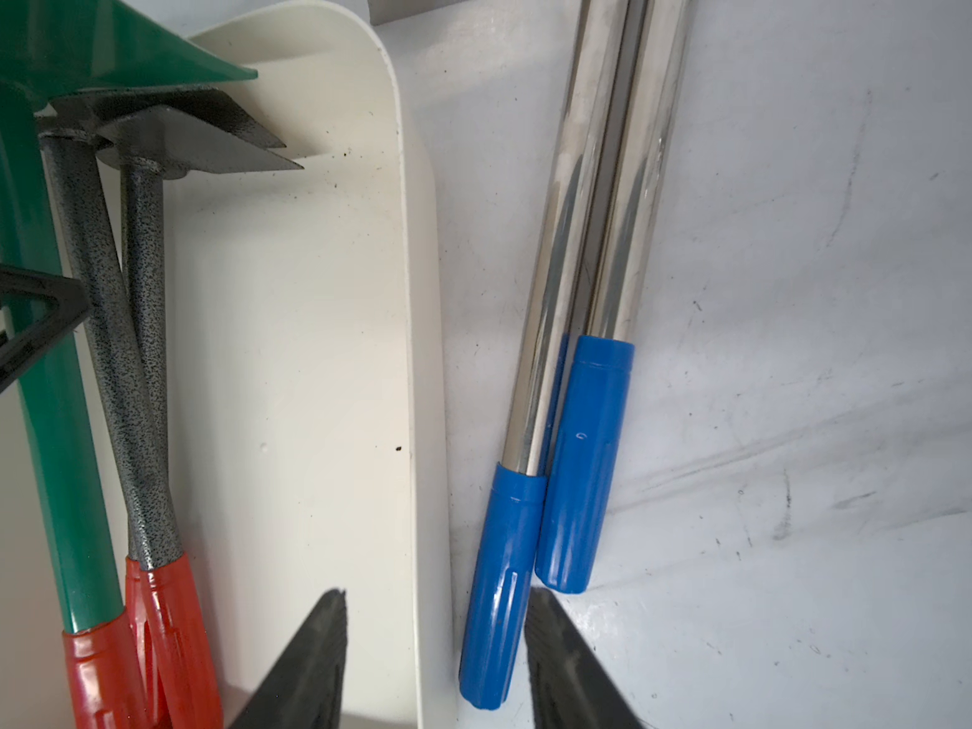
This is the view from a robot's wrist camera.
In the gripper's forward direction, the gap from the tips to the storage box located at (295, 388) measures 0.158 meters.
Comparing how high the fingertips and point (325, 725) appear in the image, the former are higher.
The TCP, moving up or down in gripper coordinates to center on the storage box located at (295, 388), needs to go 0.032 meters down.
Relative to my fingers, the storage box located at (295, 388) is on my left.
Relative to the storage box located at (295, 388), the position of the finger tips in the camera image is lower.
